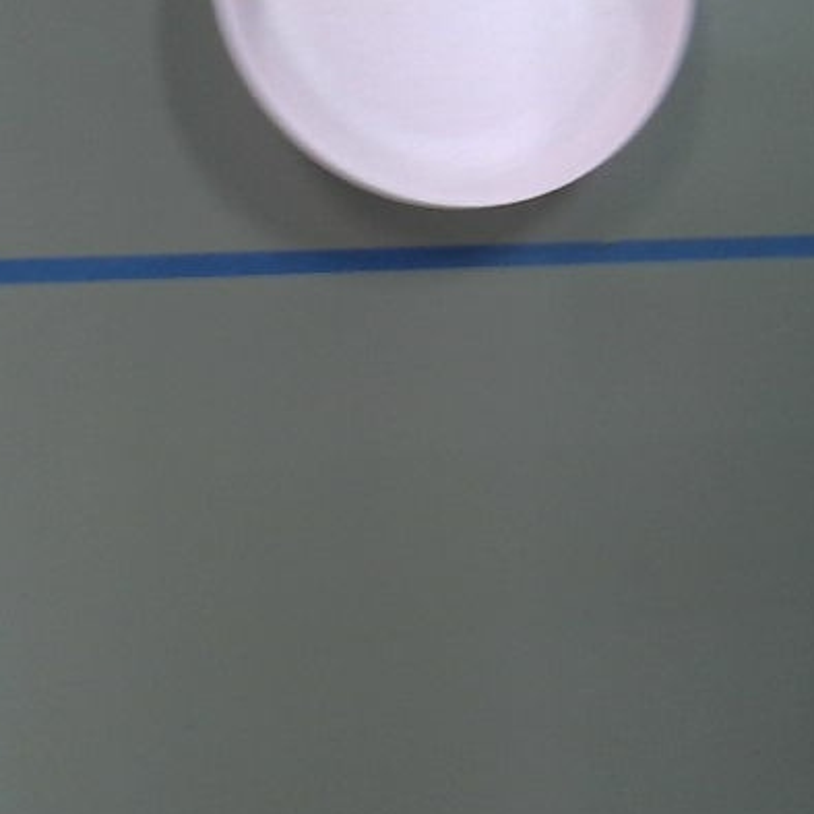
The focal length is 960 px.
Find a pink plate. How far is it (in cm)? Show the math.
Pixel: (447, 67)
Edges: (240, 70), (676, 70)
Apparent size = 676 − 240 = 436 px
Actual size ≈ 18.0 cm
Depth = focal length × actual size / apparent size = 960 × 18.0 / 436 = 39.6 cm
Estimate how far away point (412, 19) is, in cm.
40.7
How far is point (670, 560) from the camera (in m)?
0.424
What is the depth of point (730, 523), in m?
0.429
